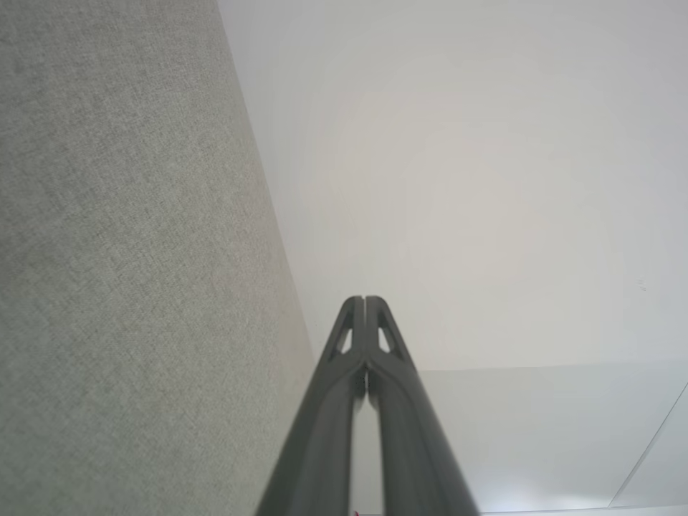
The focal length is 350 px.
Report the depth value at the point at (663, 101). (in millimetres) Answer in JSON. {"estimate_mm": 416}
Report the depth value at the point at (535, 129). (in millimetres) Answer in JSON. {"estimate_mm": 469}
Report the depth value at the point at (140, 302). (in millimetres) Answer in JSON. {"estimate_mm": 186}
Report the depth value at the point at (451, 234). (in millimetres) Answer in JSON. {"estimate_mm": 598}
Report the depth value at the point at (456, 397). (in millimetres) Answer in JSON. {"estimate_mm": 830}
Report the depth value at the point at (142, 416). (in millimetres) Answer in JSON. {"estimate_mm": 184}
